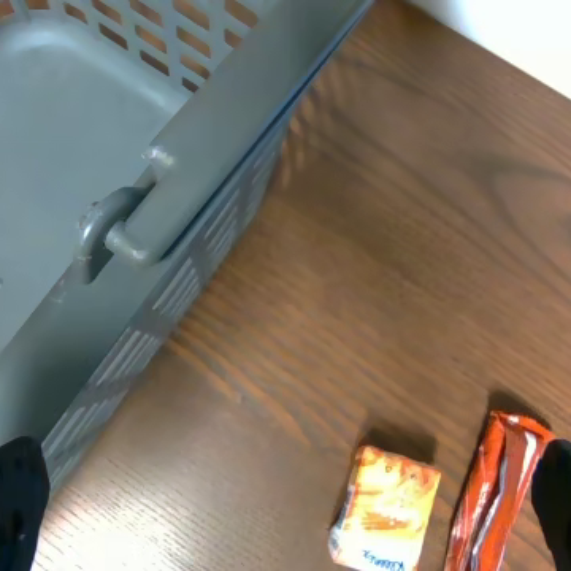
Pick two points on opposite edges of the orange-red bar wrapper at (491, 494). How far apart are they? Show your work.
True size ≈ 3.9 cm
Endpoints: (465, 486), (522, 505)
Size in pixels = sqrt((522 - 465)^2 + (505 - 486)^2) = 60 px
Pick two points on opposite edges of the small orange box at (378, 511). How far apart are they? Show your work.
True size ≈ 5.5 cm
Endpoints: (343, 502), (427, 525)
Size in pixels = sqrt((427 - 343)^2 + (525 - 502)^2) = 87 px
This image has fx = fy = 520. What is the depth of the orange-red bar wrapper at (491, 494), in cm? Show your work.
Distance = focal length * true size / size in pixels = 520 * 3.9 / 60 = 33.8 cm
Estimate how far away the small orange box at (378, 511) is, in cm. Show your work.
Distance = focal length * true size / size in pixels = 520 * 5.5 / 87 = 32.9 cm
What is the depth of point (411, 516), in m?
0.325
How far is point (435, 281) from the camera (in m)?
0.389
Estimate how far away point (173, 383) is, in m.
0.363
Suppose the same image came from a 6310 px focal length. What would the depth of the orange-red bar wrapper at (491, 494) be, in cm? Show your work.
Distance = focal length * true size / size in pixels = 6310 * 3.9 / 60 = 410.1 cm
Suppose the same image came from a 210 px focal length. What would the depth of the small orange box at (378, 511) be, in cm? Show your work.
Distance = focal length * true size / size in pixels = 210 * 5.5 / 87 = 13.3 cm
